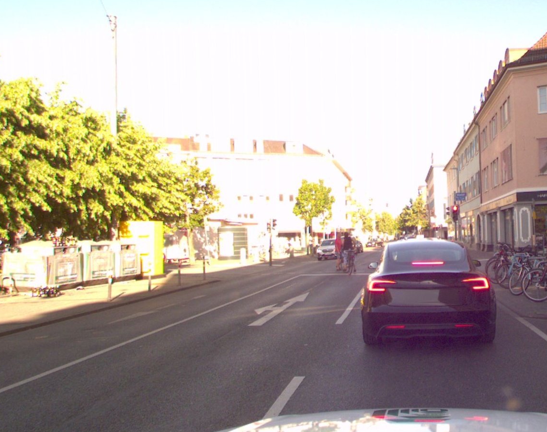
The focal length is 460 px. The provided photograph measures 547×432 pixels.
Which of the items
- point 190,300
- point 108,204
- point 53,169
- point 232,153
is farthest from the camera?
point 232,153

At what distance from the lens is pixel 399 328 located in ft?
18.1

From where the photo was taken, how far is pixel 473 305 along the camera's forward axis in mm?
5323

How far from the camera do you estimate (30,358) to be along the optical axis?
769cm

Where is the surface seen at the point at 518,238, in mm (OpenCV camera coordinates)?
(14143, 1232, 24376)

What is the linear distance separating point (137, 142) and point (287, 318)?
15.5 metres

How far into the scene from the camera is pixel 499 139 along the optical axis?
29.0 meters

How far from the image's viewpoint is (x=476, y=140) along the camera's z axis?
3885 centimetres

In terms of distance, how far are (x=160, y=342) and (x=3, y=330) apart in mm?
4454

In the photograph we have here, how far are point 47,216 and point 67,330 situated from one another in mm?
10102

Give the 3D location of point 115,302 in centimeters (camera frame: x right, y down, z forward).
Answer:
(-405, 239, 1447)

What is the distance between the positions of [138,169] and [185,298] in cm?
985

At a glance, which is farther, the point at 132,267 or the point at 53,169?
the point at 132,267

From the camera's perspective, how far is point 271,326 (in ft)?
27.1

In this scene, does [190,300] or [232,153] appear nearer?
[190,300]

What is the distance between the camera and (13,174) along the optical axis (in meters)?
16.7

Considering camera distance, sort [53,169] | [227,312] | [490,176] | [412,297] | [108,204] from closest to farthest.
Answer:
[412,297]
[227,312]
[53,169]
[108,204]
[490,176]

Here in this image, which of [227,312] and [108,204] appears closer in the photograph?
[227,312]

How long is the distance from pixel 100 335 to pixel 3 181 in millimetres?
9441

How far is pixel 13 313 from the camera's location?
43.2ft

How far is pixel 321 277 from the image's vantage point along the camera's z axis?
18.2 m

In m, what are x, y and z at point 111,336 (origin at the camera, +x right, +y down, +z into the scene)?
(-2.57, 2.04, 8.92)

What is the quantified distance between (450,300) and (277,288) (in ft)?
32.7
